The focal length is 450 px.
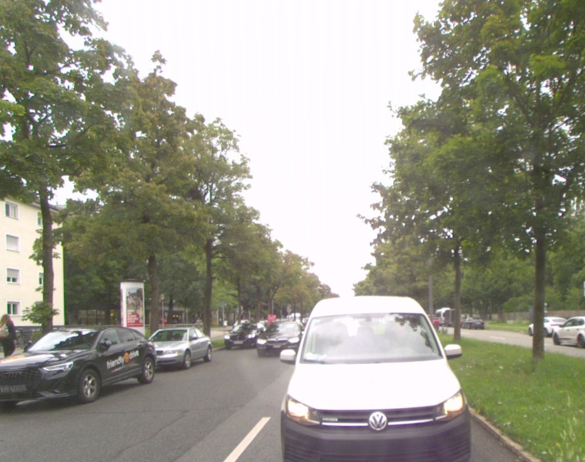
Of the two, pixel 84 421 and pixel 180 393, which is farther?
pixel 180 393

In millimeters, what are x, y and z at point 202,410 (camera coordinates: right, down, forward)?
(-1651, 3376, 8360)

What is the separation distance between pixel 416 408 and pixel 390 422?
31 cm

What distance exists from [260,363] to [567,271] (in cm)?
7388

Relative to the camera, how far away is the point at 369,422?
11.2 feet

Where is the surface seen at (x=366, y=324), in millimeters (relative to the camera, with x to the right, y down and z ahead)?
(870, 1071, 5052)

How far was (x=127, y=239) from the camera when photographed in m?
18.5

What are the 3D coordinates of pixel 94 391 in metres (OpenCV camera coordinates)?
(-3.99, 3.31, 9.50)

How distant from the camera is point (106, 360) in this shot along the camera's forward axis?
33.2 ft

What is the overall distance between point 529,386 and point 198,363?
13.4m

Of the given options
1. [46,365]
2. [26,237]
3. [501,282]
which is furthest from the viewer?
[501,282]

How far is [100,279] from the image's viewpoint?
54738mm

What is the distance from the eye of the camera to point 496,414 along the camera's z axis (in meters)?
5.65

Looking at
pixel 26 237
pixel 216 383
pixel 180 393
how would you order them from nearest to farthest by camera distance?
1. pixel 180 393
2. pixel 216 383
3. pixel 26 237

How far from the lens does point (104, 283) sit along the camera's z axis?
188 ft

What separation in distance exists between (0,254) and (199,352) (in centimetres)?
3365

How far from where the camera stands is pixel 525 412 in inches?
224

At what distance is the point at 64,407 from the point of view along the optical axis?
9.69m

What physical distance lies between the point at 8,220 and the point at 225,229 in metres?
28.1

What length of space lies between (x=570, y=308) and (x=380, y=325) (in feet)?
238

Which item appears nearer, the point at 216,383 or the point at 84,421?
the point at 84,421

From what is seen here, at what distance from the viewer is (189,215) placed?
20039 mm

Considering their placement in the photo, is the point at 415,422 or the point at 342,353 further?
the point at 342,353
